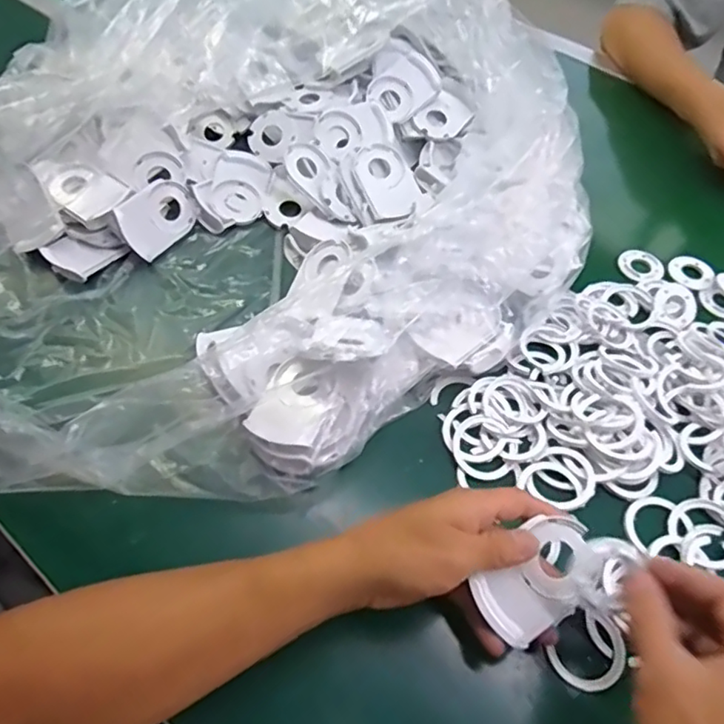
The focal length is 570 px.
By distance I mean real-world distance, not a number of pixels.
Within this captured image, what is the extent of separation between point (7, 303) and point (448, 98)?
50.6cm

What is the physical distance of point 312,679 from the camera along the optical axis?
1.191ft

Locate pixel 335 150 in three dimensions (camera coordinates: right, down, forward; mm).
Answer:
(-28, -227, 615)

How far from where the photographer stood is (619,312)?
543 millimetres

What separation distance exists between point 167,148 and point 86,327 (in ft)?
0.678

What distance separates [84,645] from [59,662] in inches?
0.54

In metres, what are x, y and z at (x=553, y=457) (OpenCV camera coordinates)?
(0.152, 0.076, 0.455)

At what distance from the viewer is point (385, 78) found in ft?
2.099

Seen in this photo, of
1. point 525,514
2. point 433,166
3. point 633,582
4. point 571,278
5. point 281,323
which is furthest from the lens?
point 433,166

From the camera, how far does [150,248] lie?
1.864ft

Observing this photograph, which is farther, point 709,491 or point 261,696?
point 709,491

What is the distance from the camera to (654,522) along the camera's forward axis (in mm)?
428

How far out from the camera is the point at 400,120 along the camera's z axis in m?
0.640

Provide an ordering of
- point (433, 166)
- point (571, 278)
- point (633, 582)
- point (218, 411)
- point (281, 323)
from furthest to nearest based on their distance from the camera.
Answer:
1. point (433, 166)
2. point (571, 278)
3. point (281, 323)
4. point (218, 411)
5. point (633, 582)

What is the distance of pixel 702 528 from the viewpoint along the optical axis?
0.422 meters

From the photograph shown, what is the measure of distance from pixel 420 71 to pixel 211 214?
11.20 inches

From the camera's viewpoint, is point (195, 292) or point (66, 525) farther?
point (195, 292)

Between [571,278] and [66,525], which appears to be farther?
[571,278]

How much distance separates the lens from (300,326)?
497 mm

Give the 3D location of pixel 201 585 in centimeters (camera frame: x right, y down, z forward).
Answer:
(-9.8, 13.6, 34.9)

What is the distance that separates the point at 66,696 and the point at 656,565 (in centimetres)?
33.7

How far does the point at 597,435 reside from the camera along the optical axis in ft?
1.481

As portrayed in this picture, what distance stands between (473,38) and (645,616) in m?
0.599
